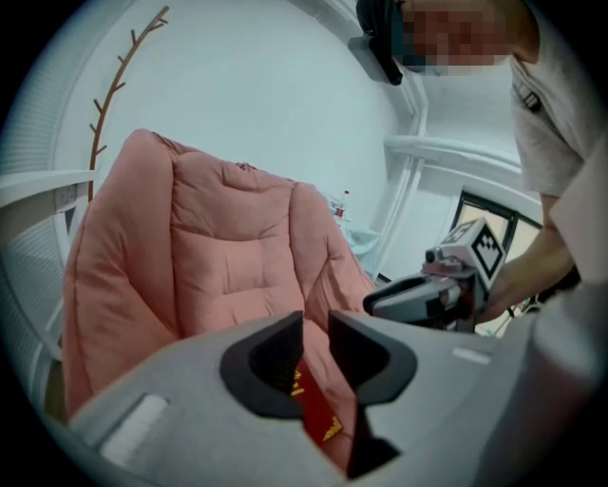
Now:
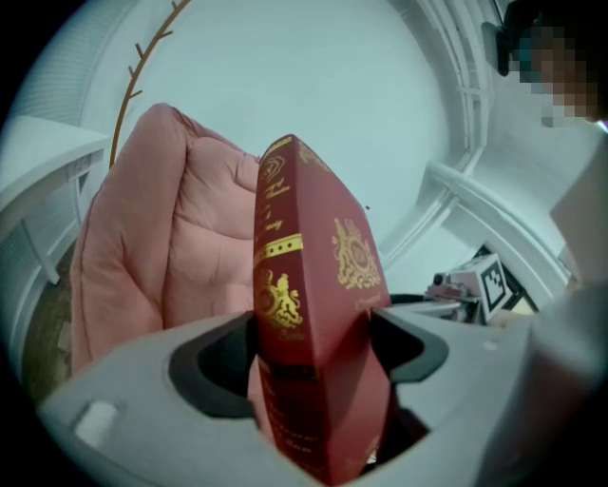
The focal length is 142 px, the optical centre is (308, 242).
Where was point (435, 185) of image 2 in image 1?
[398, 156]
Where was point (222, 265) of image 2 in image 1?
[232, 270]
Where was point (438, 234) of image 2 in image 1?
[418, 198]
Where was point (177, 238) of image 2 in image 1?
[178, 249]
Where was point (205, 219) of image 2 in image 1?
[204, 224]
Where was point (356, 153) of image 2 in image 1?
[318, 151]
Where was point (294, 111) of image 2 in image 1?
[252, 130]
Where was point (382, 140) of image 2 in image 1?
[336, 132]
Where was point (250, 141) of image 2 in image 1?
hidden
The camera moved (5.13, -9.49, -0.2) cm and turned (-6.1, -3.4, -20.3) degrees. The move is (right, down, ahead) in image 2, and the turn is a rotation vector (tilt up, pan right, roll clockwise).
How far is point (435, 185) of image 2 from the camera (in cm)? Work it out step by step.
Same point in image 1: (398, 156)
Lens distortion: too large to triangulate
Depth by eye ≈ 165.8 cm
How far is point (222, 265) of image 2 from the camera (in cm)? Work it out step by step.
Same point in image 1: (232, 270)
Lens distortion: too large to triangulate
Depth by eye ≈ 35.0 cm
